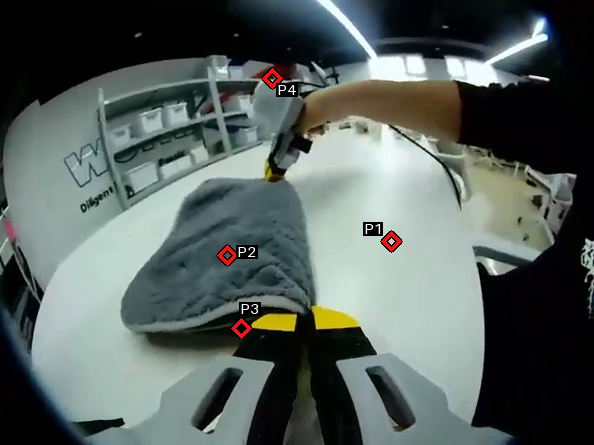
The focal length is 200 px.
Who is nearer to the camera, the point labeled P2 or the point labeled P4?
It's the point labeled P2.
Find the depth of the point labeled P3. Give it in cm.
Roughly 12 centimetres.
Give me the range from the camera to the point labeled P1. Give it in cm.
It's about 18 centimetres away.
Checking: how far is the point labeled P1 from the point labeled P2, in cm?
I get 15 centimetres.
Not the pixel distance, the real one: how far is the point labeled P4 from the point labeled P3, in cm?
Around 520 centimetres.
